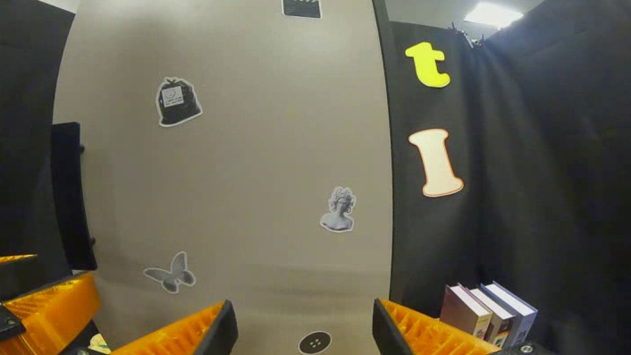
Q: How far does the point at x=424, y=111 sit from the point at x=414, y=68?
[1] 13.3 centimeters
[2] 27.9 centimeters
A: 2
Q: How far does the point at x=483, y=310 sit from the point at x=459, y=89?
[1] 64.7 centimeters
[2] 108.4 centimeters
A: 2
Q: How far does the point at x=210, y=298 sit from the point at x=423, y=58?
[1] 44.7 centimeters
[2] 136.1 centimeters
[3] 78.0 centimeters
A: 2
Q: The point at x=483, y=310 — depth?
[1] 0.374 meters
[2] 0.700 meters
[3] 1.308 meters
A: 1
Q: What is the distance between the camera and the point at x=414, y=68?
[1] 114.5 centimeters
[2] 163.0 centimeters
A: 1
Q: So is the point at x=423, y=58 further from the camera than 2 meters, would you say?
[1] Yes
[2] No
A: 2
